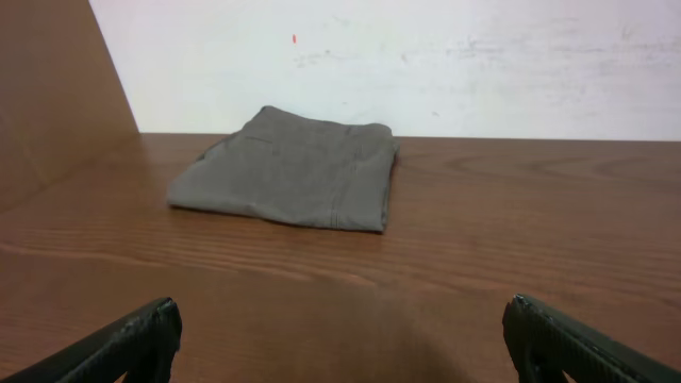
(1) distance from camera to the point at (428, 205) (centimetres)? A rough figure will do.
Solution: I'd estimate 43 centimetres.
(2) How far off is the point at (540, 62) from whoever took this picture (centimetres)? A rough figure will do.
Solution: The point at (540, 62) sits about 51 centimetres away.
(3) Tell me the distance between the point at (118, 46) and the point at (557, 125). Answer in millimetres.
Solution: My estimate is 763 millimetres.
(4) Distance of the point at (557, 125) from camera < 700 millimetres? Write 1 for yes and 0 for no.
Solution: 1
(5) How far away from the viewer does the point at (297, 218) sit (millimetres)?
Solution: The point at (297, 218) sits about 394 millimetres away.
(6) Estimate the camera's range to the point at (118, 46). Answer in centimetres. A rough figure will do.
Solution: Maybe 61 centimetres.
